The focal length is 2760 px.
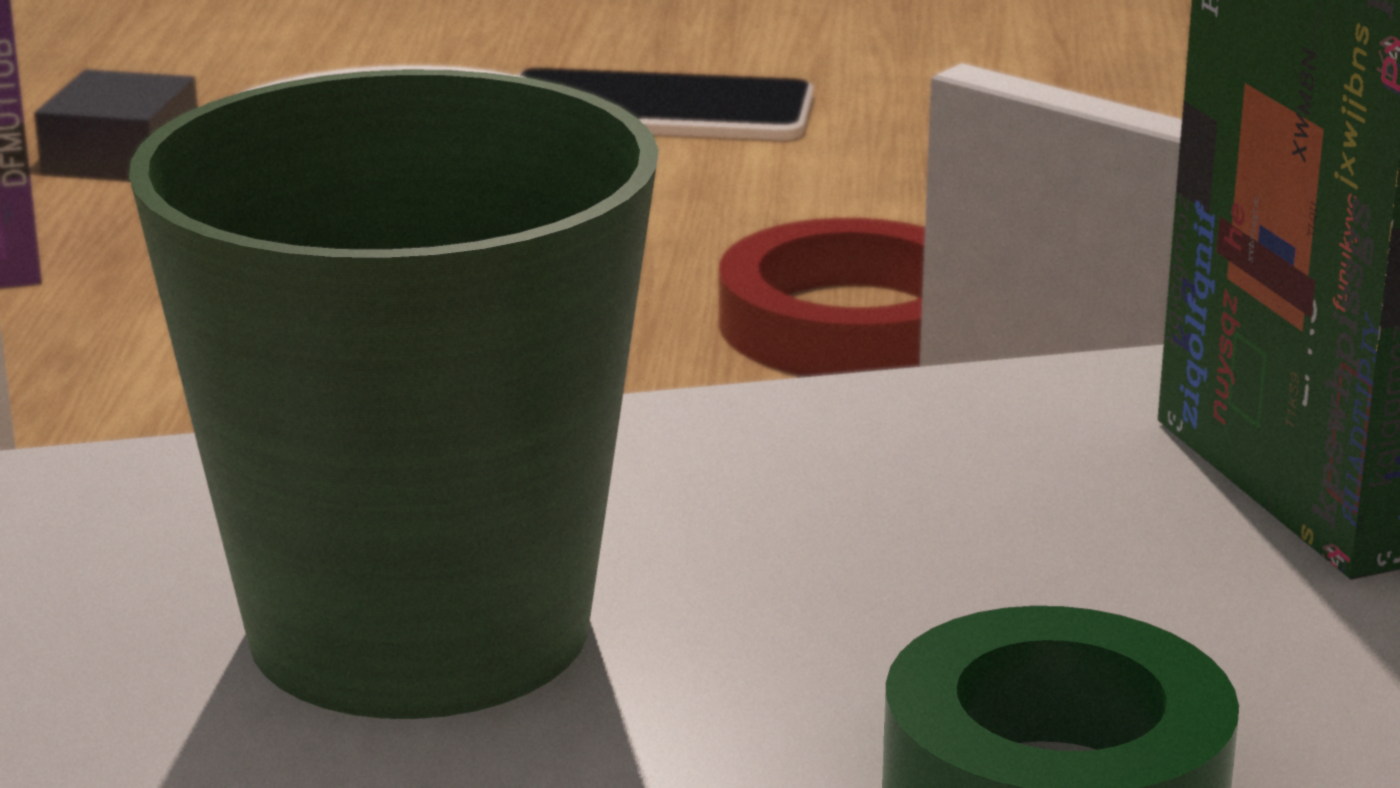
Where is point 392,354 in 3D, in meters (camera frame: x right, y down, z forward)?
(-0.046, -0.006, 0.412)

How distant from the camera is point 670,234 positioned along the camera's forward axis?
119.3 centimetres

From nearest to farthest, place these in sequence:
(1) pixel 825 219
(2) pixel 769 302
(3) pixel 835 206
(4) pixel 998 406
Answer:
(4) pixel 998 406 < (2) pixel 769 302 < (1) pixel 825 219 < (3) pixel 835 206

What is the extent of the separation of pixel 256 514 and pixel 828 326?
0.628 meters

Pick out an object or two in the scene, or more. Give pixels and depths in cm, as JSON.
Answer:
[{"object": "block", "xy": [106, 121], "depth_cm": 123.7}, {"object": "phone", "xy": [697, 101], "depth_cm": 132.2}]

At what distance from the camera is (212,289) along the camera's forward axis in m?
0.415

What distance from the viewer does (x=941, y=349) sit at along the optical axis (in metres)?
0.769

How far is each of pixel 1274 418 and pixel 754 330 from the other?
57.1 cm

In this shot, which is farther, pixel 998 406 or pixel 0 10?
pixel 0 10

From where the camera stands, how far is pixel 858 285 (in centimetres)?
114.3

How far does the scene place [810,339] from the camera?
105.7 centimetres

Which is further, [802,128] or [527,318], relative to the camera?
[802,128]

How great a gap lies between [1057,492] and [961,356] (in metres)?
0.244

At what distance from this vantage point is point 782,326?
1.060 metres

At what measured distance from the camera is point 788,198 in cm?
123.1

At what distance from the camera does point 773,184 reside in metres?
1.247

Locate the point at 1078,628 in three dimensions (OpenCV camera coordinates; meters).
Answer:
(0.060, 0.037, 0.440)

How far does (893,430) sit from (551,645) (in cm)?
11.5
